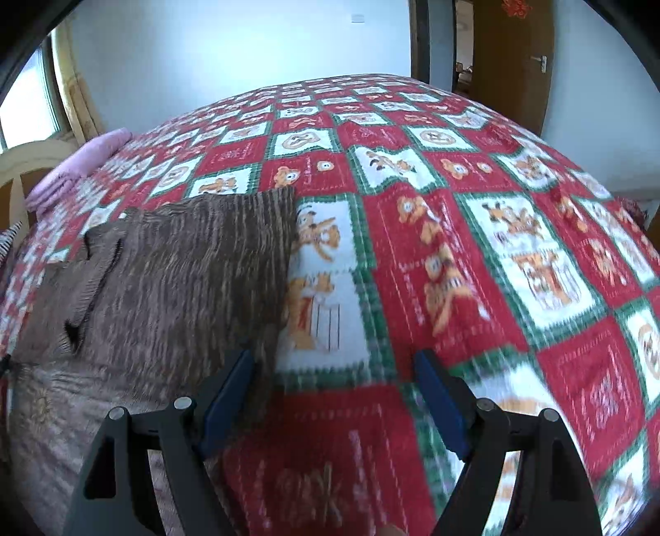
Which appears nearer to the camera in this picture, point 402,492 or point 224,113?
point 402,492

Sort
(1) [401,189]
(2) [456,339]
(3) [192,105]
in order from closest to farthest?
(2) [456,339], (1) [401,189], (3) [192,105]

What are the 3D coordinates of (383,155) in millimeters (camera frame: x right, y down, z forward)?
(55, -139, 246)

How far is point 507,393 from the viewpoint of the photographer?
3.44 inches

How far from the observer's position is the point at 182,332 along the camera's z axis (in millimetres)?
125

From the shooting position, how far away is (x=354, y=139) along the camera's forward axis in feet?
0.914

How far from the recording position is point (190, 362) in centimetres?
11.4

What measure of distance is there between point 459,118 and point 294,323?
45.3 centimetres

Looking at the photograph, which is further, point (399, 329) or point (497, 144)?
point (497, 144)

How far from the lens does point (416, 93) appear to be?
1.562 ft

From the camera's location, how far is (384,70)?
1.460 m

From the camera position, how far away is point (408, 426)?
95 millimetres

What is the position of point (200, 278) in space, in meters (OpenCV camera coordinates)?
(-0.085, -0.003, 0.148)

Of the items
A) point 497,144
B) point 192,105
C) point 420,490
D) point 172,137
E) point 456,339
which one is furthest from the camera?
point 192,105

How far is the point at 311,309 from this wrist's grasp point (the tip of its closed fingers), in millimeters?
27

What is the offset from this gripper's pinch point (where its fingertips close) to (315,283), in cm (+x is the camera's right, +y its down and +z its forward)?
(-1.1, -3.6, 1.9)

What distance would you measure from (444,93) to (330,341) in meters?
0.735

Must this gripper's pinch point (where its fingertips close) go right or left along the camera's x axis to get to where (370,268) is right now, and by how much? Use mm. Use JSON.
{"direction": "right", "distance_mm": 22}

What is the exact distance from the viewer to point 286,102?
1.651ft

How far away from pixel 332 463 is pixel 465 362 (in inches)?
3.02

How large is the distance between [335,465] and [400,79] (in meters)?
1.001

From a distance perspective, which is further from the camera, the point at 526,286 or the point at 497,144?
the point at 497,144

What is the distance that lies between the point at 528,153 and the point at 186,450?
415 millimetres

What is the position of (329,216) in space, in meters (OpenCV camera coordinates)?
(-0.002, -0.051, 0.187)

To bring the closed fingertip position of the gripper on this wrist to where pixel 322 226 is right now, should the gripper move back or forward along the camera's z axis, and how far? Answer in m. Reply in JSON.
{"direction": "forward", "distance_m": 0.052}

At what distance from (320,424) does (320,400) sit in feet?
0.037

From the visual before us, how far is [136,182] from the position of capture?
0.351m
